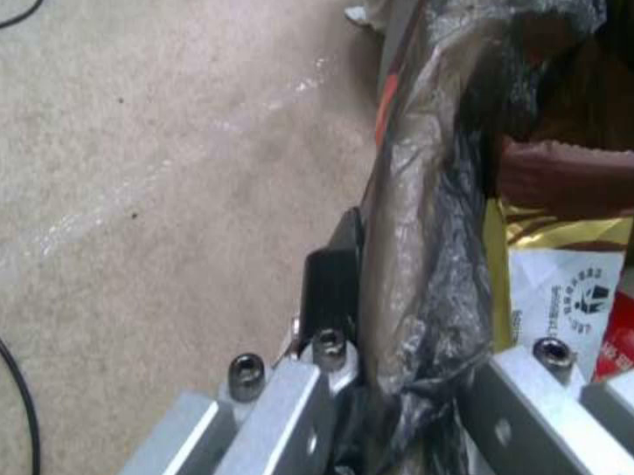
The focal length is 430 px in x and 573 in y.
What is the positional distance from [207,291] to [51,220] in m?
0.203

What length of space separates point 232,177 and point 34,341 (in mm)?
269

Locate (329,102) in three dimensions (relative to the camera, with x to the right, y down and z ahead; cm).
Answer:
(2.1, -16.9, 70.9)

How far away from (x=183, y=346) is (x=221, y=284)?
0.233ft

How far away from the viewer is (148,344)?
1.507 ft

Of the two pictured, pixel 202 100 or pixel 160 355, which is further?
pixel 202 100

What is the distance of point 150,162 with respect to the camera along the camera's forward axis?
58.8 cm

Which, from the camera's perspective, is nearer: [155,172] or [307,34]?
[155,172]

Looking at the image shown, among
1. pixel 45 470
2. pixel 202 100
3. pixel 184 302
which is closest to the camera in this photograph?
pixel 45 470

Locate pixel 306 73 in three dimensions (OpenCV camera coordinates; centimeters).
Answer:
(-1.8, -21.4, 74.0)

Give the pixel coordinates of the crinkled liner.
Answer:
[413,258]

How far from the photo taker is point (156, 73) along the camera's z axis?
2.252ft

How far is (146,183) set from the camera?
1.867 feet

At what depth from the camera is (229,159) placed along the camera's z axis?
2.008 feet

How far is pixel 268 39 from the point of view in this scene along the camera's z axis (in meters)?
0.776

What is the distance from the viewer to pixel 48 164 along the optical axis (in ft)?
1.849

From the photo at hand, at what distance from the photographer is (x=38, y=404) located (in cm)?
41.5

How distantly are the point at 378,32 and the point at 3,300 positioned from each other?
0.681 meters
